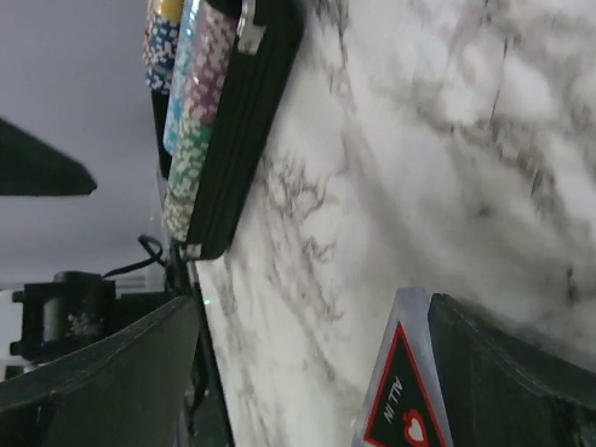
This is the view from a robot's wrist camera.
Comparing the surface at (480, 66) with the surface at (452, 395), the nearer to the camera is the surface at (452, 395).
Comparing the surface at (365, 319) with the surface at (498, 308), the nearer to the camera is the surface at (498, 308).
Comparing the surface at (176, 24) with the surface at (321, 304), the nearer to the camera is the surface at (321, 304).
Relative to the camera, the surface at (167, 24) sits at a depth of 43.7 cm.
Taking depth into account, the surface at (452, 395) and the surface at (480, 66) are 9.3 cm apart.
